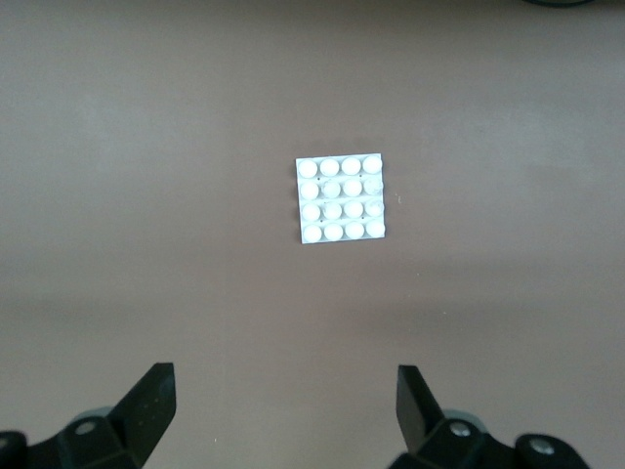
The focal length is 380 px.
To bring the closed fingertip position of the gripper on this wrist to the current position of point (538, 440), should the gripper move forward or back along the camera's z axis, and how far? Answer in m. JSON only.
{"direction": "back", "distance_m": 0.063}

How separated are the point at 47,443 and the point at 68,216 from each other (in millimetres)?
542

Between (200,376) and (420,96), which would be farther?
(200,376)

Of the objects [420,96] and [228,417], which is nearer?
[420,96]

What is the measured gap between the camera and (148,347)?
23.24 inches

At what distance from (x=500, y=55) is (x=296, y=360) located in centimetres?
56.2

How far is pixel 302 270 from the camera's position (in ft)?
1.93

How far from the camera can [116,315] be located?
58.0 cm

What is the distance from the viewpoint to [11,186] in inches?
21.42

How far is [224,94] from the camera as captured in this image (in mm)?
543

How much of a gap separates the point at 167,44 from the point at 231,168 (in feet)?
0.63

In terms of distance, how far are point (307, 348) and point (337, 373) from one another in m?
0.07

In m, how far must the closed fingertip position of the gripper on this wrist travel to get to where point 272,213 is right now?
0.42

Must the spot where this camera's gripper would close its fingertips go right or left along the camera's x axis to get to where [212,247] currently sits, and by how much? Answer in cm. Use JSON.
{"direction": "left", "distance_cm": 14.5}

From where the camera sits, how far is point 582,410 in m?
0.65

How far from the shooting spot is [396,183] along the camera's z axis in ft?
1.90

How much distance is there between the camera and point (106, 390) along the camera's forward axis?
0.60 meters

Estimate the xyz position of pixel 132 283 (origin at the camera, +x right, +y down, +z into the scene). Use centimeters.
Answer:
(-27.9, 7.3, 57.5)

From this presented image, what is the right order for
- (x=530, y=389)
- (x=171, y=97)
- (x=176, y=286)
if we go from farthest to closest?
(x=530, y=389) → (x=176, y=286) → (x=171, y=97)

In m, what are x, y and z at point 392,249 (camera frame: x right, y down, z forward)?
(0.120, 0.021, 0.591)

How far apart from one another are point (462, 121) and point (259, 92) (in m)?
0.31

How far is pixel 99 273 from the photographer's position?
569 mm

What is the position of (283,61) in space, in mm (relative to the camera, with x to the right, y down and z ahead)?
(-45, -252, 542)

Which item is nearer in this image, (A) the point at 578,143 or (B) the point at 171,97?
(B) the point at 171,97

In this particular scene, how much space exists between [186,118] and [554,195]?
1.894ft

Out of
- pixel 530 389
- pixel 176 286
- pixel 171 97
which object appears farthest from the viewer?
pixel 530 389

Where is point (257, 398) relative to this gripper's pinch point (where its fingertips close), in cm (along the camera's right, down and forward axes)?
(-8.3, 20.4, 44.9)
